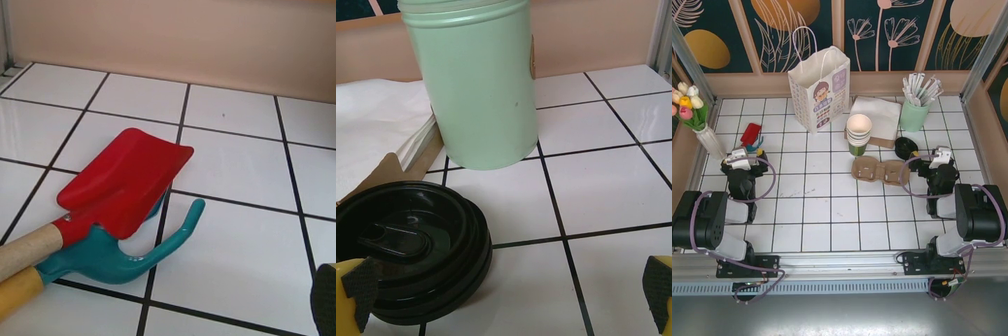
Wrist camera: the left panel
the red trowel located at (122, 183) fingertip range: 17.2 cm
